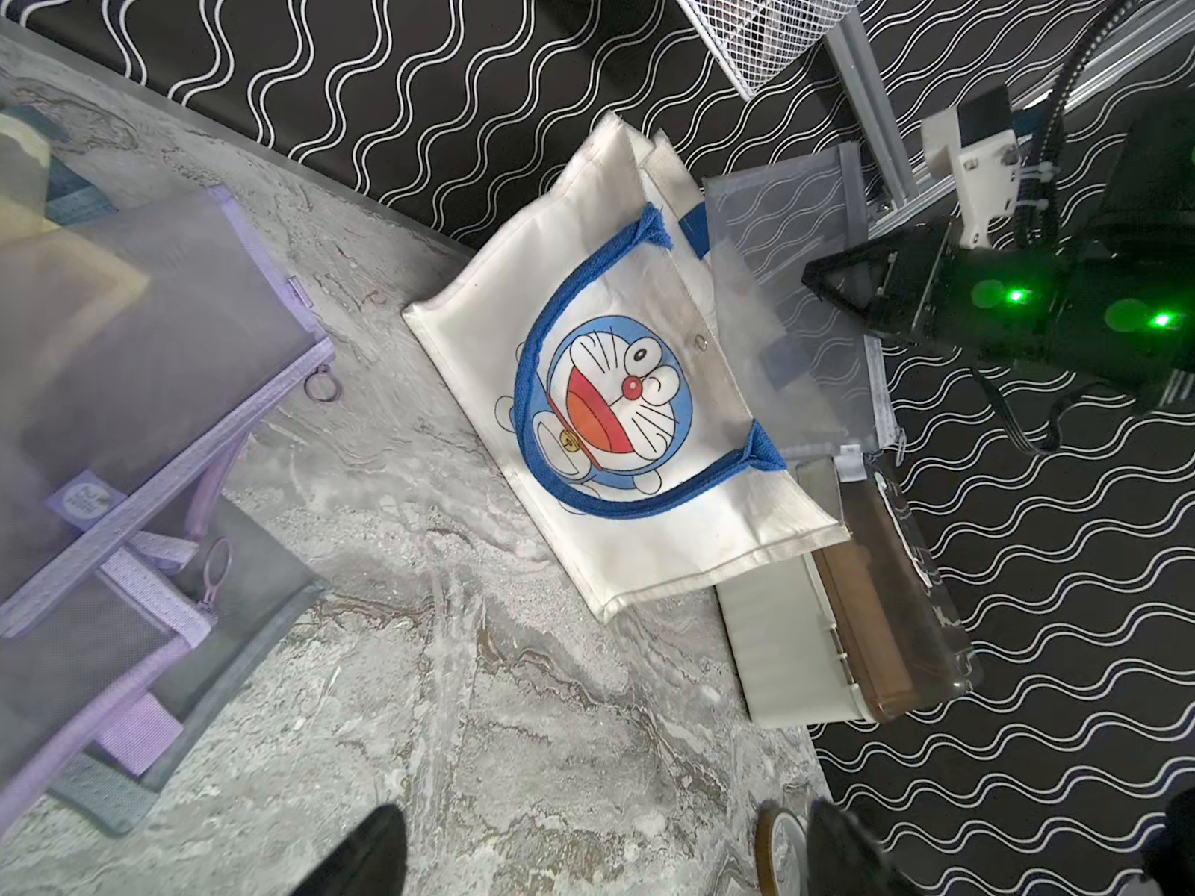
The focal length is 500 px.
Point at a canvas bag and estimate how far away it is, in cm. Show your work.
Position in the image: (569, 334)
Endpoints: (523, 209), (750, 568)
Size in pixels = √((750 − 523)² + (568 − 209)²) = 425 px
Physical size ≈ 29.9 cm
Distance from the camera = focal length × physical size / size in pixels = 500 × 29.9 / 425 = 35.2 cm
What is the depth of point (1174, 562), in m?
0.500
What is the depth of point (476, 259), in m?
0.382
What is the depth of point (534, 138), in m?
0.485
